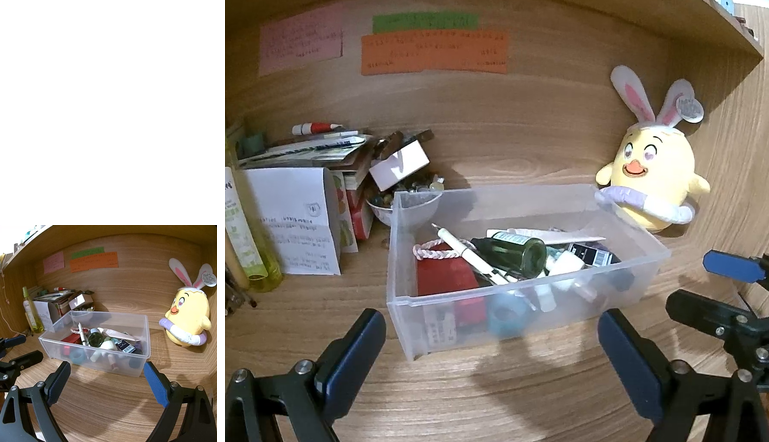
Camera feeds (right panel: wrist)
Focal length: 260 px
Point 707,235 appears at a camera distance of 34 centimetres.
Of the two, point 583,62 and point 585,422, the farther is point 583,62.
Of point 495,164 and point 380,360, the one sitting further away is point 495,164.
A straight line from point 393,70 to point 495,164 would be 21 centimetres long.
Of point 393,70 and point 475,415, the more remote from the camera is point 393,70.
